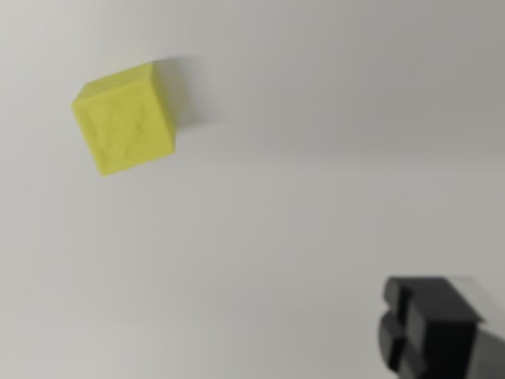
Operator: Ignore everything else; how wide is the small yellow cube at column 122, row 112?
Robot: I'd put it at 5.7 centimeters.
